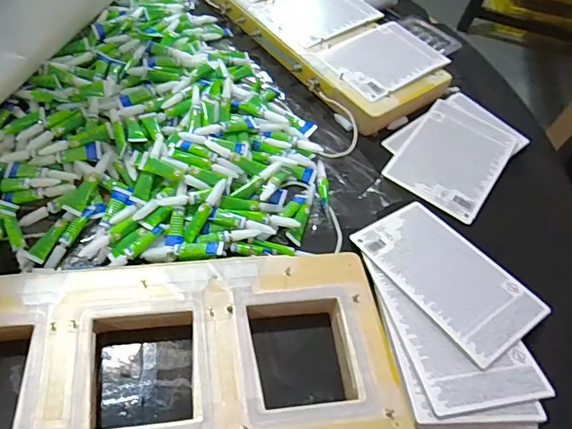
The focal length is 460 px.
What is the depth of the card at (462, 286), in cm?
48.3
